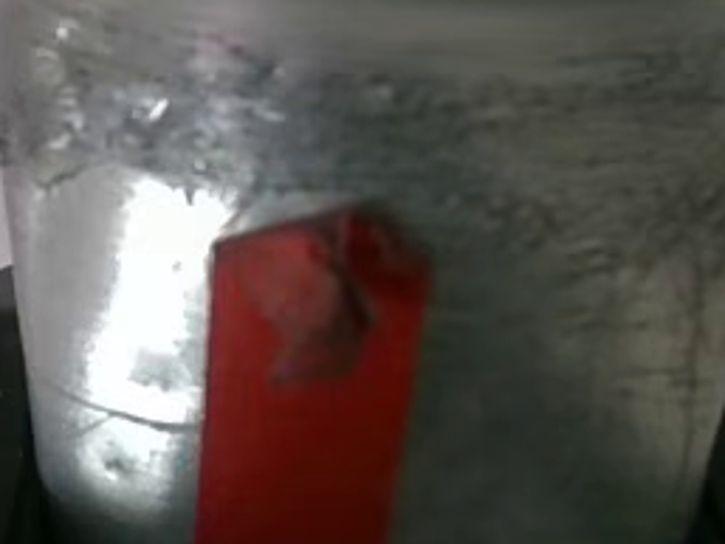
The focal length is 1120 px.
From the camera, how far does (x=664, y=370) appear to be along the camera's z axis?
2.43 inches

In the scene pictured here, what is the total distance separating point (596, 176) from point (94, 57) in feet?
0.086

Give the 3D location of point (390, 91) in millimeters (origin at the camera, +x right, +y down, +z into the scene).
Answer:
(1, -9, 54)

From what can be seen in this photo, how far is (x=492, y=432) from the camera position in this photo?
59mm

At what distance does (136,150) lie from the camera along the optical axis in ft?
0.184

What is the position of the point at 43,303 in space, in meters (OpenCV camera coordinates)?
(-0.018, 0.002, 0.060)

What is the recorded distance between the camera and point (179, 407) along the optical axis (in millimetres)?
58

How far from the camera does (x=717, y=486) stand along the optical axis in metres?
0.071

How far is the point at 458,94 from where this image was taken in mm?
55

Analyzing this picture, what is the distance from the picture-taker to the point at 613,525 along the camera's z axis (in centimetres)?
6.4

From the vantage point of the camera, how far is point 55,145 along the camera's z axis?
5.8 centimetres

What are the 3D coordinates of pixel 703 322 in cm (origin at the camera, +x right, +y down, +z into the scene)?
(1.8, 0.3, 6.2)

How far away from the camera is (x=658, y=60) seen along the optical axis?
5.8 cm

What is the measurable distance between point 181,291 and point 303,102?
0.038 ft

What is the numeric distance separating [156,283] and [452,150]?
0.054 ft
